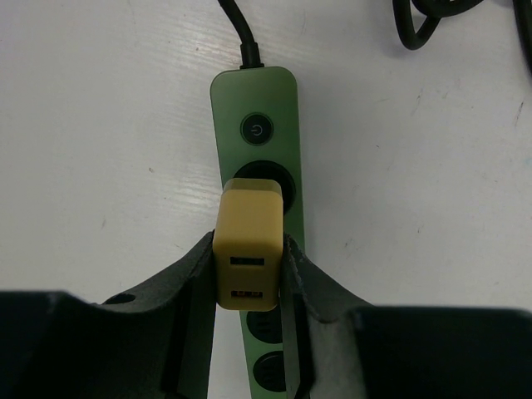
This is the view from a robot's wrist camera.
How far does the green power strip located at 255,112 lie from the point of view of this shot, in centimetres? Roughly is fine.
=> about 17 cm
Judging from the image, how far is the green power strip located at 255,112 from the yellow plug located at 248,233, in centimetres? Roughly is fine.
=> about 7 cm
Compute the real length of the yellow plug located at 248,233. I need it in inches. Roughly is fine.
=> about 2 in
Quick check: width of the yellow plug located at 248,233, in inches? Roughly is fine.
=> about 1 in
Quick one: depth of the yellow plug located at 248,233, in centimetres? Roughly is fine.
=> about 13 cm
